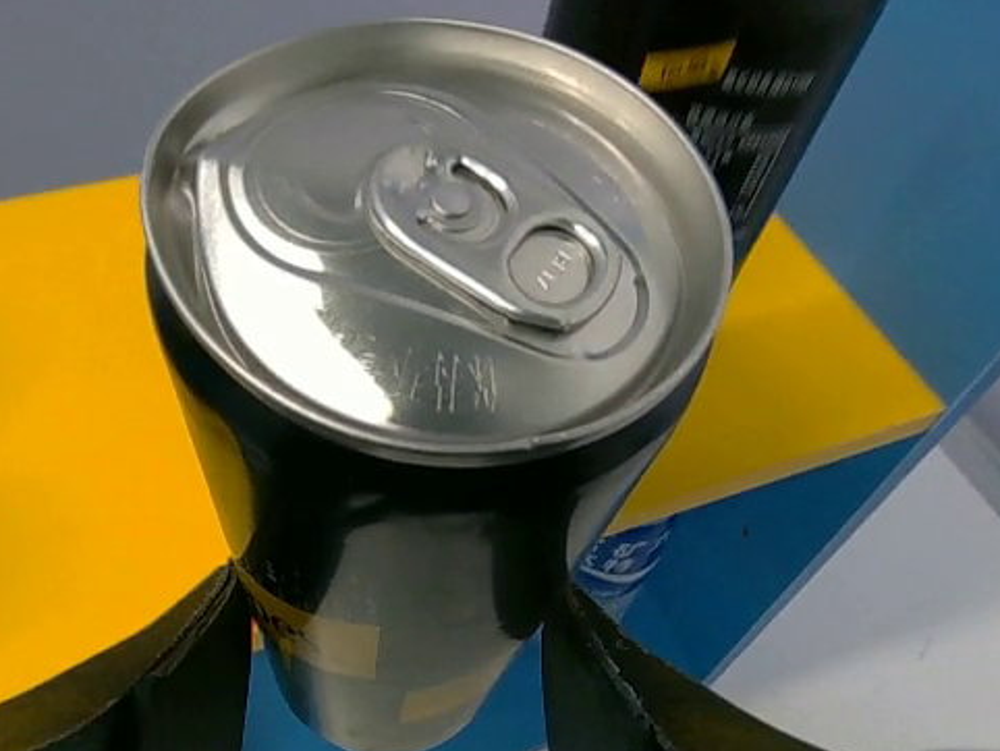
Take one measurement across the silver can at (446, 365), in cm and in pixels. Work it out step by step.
True size ≈ 5.6 cm
Endpoints: (198, 448), (732, 270)
Size in pixels = √((732 - 198)² + (448 - 270)²) = 563 px
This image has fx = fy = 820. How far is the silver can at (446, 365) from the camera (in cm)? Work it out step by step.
Depth = focal length × true size / size in pixels = 820 × 5.6 / 563 = 8.2 cm
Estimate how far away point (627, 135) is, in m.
0.085
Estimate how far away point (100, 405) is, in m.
0.254
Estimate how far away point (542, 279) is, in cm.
7.5
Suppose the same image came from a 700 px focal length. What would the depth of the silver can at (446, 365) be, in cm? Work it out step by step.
Depth = focal length × true size / size in pixels = 700 × 5.6 / 563 = 7.0 cm
